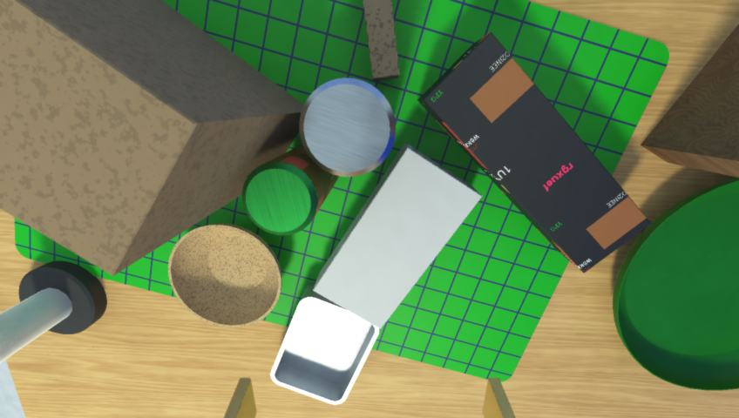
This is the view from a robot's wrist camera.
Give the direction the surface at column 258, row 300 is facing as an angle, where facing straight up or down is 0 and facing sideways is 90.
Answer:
Roughly 49°.
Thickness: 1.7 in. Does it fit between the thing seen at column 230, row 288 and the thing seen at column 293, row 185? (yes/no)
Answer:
Yes.
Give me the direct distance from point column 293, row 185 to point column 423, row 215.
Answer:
Roughly 5.7 in.
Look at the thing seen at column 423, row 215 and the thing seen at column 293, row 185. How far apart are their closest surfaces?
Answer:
Roughly 1.5 in.
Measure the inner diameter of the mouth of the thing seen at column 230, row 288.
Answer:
Roughly 4.5 in.
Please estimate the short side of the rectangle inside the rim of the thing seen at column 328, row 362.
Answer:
Roughly 3.3 in.
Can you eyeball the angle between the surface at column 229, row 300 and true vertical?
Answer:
Roughly 44°.
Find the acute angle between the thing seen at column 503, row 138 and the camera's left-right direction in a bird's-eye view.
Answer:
Roughly 45°.
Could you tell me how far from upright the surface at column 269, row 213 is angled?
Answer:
Roughly 90°.
